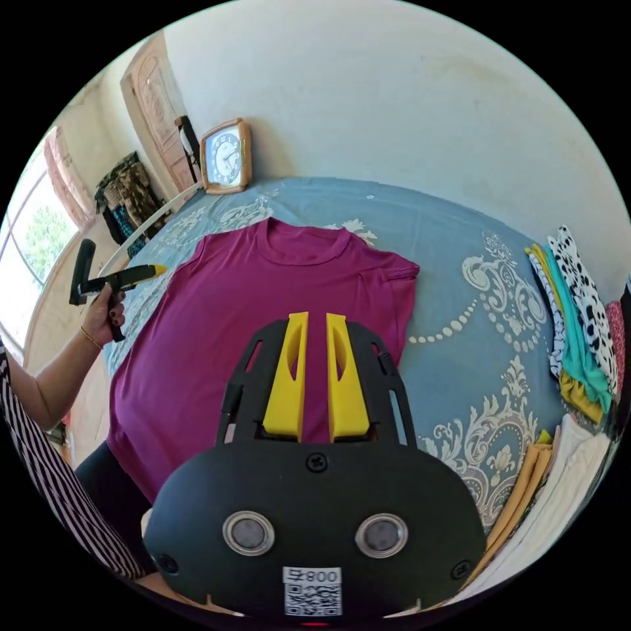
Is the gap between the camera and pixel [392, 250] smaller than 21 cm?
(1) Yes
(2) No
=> 2
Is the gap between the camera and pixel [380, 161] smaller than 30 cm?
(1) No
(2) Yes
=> 1
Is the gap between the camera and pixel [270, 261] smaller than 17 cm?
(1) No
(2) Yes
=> 1
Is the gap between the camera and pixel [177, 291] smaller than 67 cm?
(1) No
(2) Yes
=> 2
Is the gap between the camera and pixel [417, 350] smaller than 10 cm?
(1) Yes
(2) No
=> 2
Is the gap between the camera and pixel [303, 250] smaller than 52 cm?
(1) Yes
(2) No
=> 1
